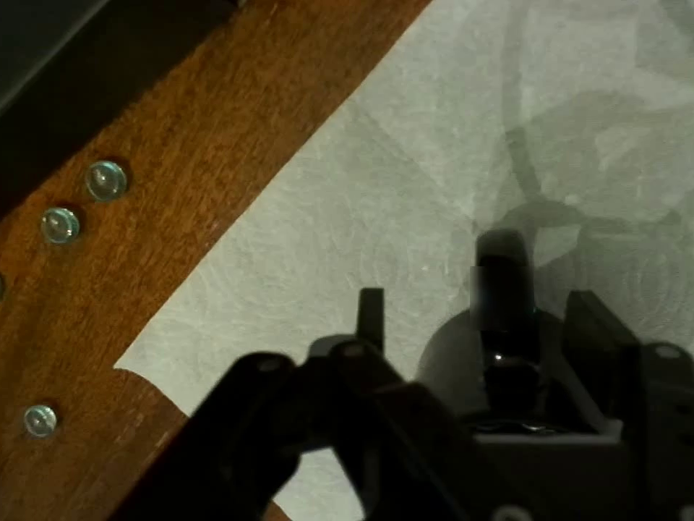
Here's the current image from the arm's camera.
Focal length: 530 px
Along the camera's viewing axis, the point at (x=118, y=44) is 19.3cm out.
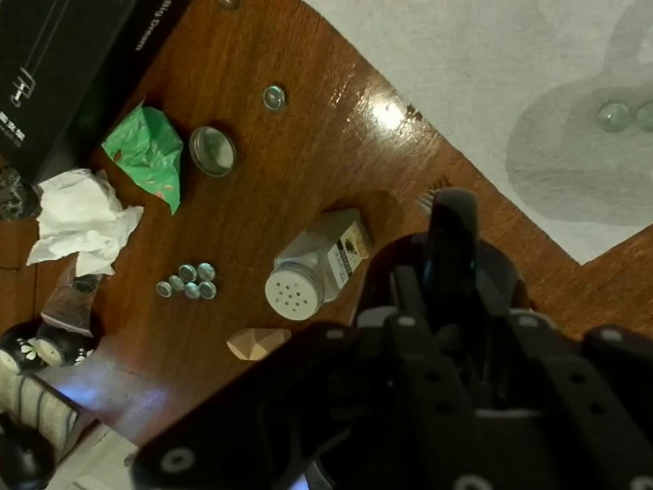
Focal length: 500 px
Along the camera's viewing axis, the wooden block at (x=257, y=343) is 49.6cm out.
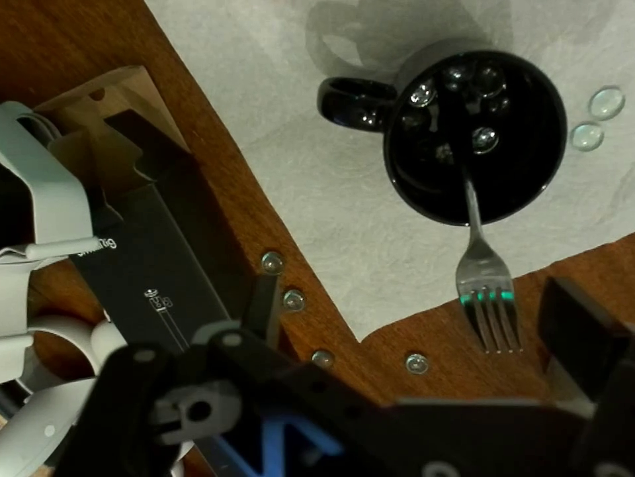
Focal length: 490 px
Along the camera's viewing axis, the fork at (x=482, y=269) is 22.0cm out.
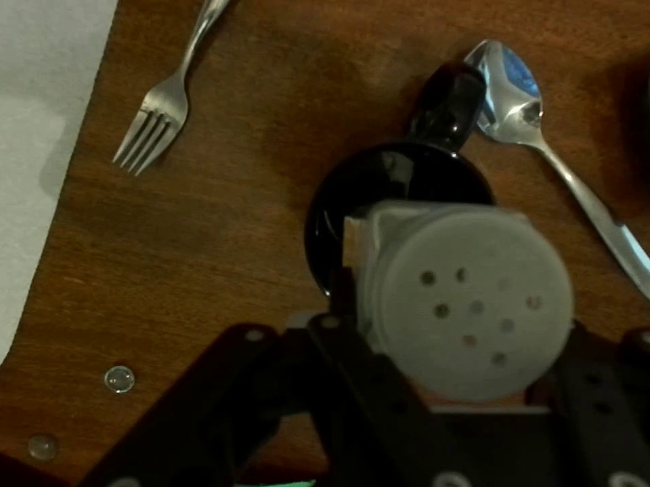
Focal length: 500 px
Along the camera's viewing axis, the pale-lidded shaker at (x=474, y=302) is 12.0cm out.
